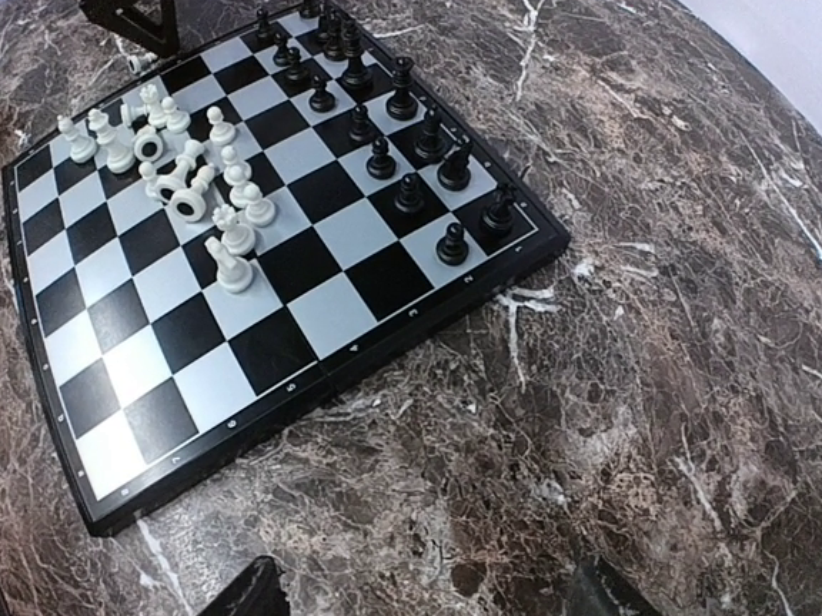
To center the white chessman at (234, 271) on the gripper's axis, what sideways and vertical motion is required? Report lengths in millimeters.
Left by 89 mm, then up by 23 mm
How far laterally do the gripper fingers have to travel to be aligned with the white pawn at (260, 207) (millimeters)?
Left by 85 mm
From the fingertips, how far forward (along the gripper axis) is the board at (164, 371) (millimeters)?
~119 mm
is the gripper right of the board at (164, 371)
Yes
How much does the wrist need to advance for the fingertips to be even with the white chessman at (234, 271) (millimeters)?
~142 mm
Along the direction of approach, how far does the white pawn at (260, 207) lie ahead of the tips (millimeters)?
~174 mm
